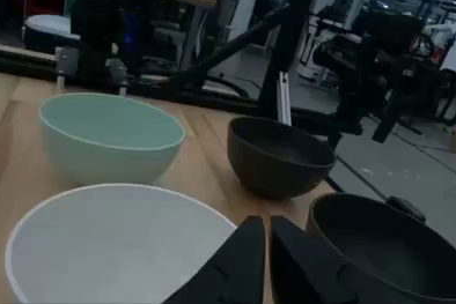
For alignment with the white bowl near x=112, y=243, what lateral step should the arm take?
Answer:
10.8 centimeters left
Determine whether the gripper is lined up with the black bowl near x=282, y=161 to a tolerance of 5.1 centimeters. True or false?
Answer:
False
How far does the arm still need to advance before the fingertips are even with the black bowl near x=282, y=161?
Answer:
32.2 centimeters
